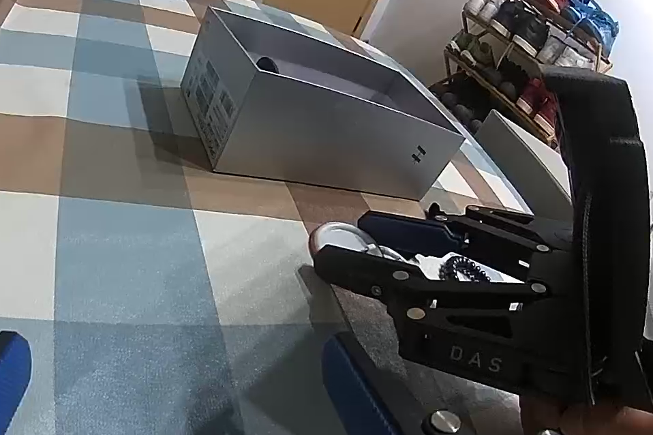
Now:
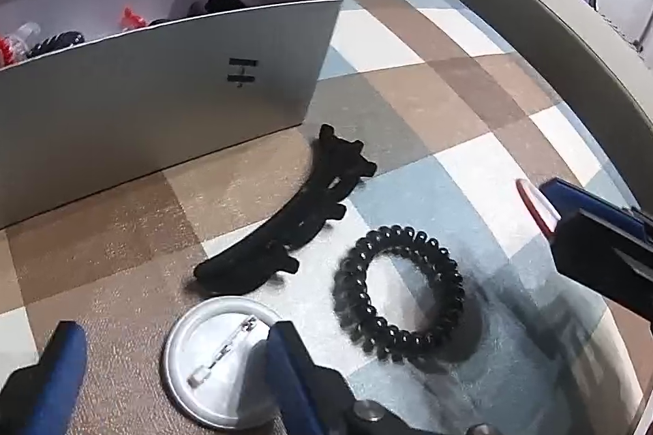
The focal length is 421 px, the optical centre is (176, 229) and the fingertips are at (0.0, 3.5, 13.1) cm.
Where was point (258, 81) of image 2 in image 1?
[419, 164]
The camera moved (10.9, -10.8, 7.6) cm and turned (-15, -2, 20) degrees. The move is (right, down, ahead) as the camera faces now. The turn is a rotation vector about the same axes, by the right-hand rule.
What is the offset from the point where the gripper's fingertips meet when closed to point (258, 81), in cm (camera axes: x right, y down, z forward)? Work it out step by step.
Same point in image 1: (419, 164)
Lens distortion: too large to triangulate
Depth by eye: about 14.1 cm
Right of the camera: about 2.9 cm
Down from the camera: about -5.2 cm
From the fingertips = (right, down, depth) - fingertips = (2.9, -5.2, 14.1) - (0.0, 3.5, 13.1) = (2.9, -8.7, 1.0) cm
Between the fingers? no
